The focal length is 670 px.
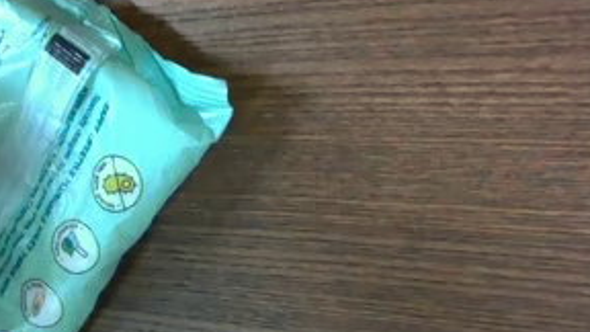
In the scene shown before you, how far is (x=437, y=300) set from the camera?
157 millimetres

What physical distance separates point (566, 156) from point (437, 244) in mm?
31

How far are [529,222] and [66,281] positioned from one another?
10.1 cm

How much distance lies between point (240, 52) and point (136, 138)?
0.034m

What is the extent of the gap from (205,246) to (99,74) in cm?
5.3

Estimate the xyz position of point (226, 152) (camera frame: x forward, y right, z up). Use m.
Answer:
(0.162, -0.017, 0.003)

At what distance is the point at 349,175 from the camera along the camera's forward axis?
0.157 m

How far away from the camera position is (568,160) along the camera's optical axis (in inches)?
5.76

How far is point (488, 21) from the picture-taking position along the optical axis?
0.145 meters

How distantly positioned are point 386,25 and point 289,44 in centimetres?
2.1

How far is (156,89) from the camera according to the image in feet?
0.465

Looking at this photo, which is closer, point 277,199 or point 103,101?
point 103,101

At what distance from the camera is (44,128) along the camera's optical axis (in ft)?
0.470

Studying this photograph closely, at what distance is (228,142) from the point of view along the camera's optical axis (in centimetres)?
16.2

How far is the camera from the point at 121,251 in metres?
0.150

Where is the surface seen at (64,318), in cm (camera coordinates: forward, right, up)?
(15.2, -5.5, -3.7)

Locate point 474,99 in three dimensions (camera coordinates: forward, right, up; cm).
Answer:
(14.8, 3.5, 1.4)

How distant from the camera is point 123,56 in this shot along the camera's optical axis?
142mm
